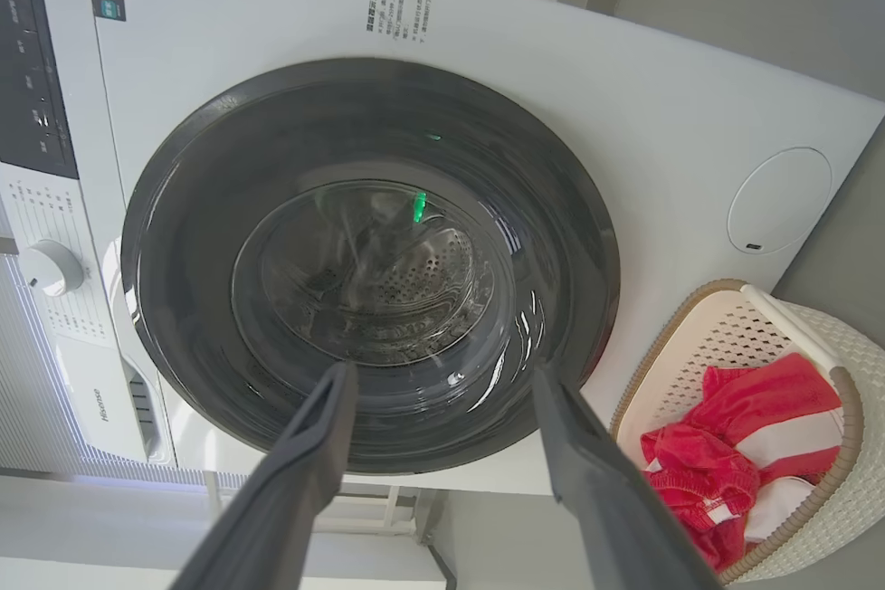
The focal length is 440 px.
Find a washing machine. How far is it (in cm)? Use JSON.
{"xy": [418, 179], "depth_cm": 35.8}
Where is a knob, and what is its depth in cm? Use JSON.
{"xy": [52, 270], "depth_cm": 40.1}
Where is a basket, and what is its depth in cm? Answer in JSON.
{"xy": [732, 328], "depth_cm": 45.8}
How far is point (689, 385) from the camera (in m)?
0.509
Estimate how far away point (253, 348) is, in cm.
47.5
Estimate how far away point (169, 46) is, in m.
0.322
